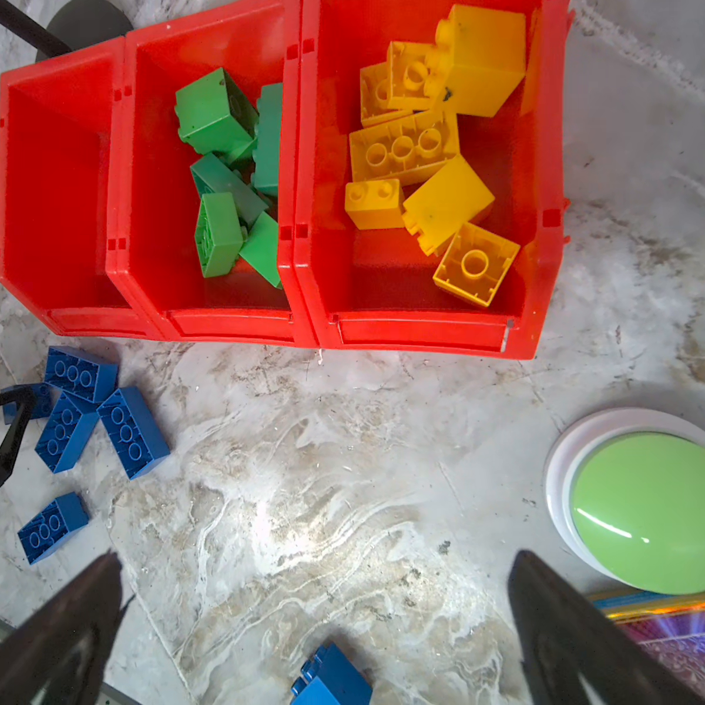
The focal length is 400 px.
If this picture were rotated 90 degrees counterclockwise, which of the square green lego at <216, 113> or the small green brick at <220, 231> would be further left?
the square green lego
Treated as a south-up map, would the square green lego at <216, 113> lie to the south of the small green brick at <220, 231>?
yes
